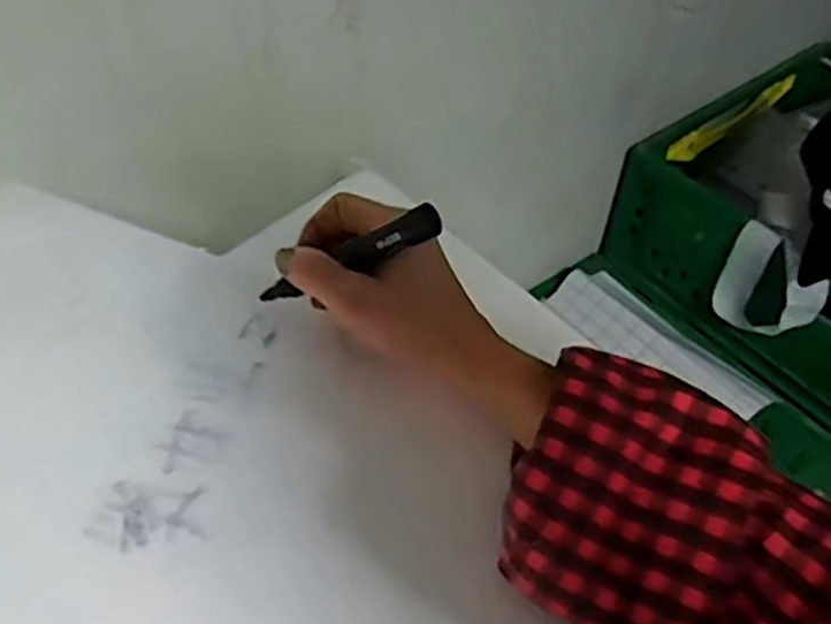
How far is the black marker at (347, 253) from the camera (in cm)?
44.6
